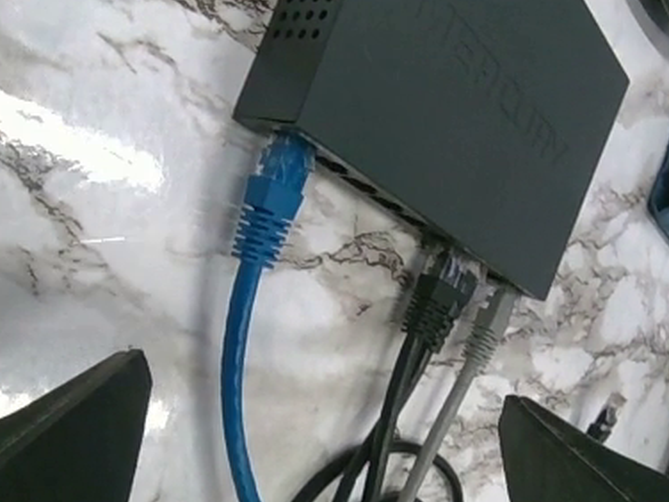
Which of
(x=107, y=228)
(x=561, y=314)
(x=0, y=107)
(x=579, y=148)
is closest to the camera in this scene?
(x=0, y=107)

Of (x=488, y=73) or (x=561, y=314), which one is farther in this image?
(x=561, y=314)

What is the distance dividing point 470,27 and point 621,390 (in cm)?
31.8

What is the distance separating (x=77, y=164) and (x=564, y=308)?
268mm

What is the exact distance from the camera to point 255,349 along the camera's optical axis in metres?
0.209

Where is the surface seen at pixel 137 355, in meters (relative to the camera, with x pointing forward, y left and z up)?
(0.159, 0.045, -0.024)

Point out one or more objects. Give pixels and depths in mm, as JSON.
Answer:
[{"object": "blue plug", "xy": [267, 202], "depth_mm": 179}, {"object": "grey plug", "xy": [486, 315], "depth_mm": 278}, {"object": "switch", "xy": [449, 48], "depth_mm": 206}, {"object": "black plug", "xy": [438, 294], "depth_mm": 243}]

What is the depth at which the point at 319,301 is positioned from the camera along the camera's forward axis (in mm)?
225

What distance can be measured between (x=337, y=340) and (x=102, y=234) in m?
0.094

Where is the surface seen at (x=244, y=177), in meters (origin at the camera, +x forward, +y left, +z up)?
(0.194, 0.024, 0.020)

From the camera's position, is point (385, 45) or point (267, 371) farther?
point (267, 371)

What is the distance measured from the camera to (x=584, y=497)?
92mm

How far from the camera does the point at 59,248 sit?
0.527ft

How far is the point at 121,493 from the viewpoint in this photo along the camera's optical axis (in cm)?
13.3

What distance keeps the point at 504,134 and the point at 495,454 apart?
0.175 m

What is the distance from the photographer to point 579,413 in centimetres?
40.2

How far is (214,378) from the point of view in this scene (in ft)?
0.656

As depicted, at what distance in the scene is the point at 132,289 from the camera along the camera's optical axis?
0.176 meters
